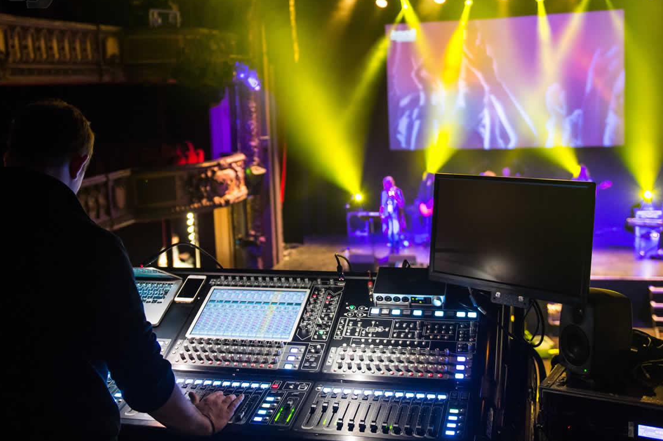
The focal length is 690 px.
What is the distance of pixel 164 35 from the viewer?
30.4ft

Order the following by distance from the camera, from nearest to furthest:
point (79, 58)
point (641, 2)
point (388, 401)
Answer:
1. point (388, 401)
2. point (79, 58)
3. point (641, 2)

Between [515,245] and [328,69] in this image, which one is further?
[328,69]

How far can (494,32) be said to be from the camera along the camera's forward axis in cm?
1158

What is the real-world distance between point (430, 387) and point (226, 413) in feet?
2.02

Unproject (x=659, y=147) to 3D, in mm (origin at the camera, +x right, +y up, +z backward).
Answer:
(5437, 1218, -11601)

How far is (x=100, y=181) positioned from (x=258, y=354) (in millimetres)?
6571

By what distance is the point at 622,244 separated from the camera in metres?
11.6

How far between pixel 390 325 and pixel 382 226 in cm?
967

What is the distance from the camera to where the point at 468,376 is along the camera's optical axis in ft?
6.90

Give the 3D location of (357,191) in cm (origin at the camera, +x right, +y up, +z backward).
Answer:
(49, 55, -1310)

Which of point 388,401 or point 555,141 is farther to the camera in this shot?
point 555,141

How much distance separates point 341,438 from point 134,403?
0.63 metres

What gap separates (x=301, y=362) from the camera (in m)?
2.27

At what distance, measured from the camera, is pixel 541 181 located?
2113 mm

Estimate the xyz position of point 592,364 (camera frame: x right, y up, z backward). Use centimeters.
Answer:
(79, -44, -216)

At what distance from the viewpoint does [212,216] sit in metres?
11.4

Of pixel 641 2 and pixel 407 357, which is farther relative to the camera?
pixel 641 2

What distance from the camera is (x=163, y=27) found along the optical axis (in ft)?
30.4

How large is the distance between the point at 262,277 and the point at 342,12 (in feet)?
34.8

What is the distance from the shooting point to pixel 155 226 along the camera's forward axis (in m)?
10.8

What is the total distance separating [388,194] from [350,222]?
2016 mm

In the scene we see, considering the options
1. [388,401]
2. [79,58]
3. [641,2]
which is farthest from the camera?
[641,2]
